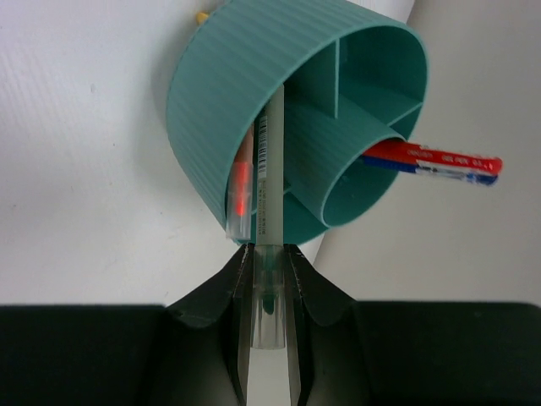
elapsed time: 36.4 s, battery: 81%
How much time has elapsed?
36.4 s
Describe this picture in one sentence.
A black gripper holds a clear pen at a teal, ribbed, divided cup that has red and blue pens in it, on a pale surface.
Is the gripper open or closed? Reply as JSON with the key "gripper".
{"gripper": "closed"}
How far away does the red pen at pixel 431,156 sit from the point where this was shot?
158 millimetres
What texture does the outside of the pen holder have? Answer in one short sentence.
It is covered in fine parallel ridges.
